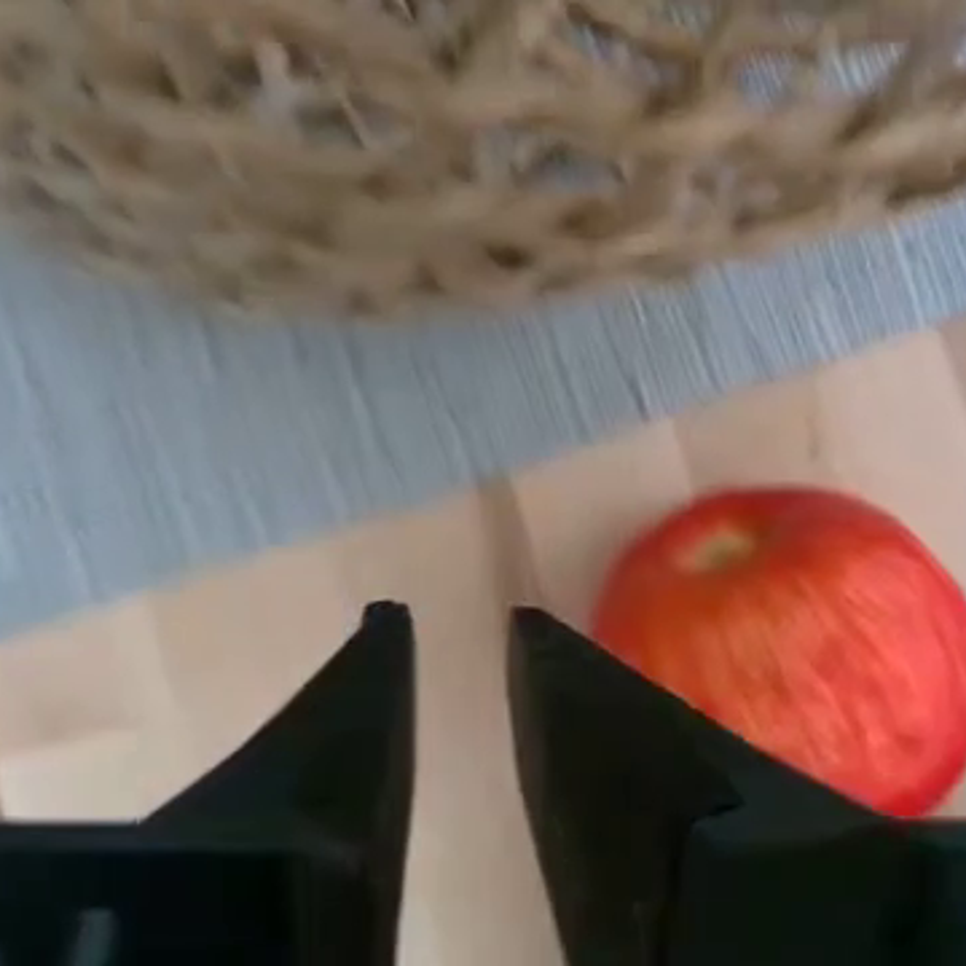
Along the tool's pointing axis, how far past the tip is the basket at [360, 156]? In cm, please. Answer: ~1.2 cm
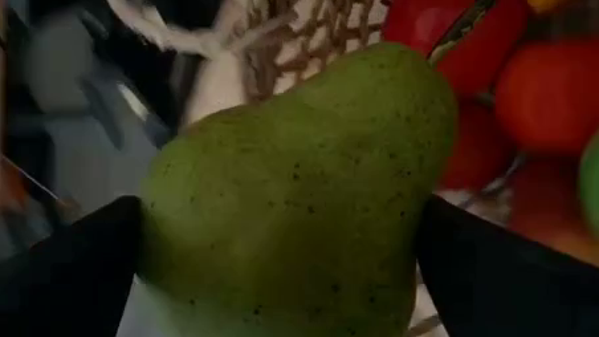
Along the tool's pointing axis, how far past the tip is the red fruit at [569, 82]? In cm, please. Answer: ~10.2 cm
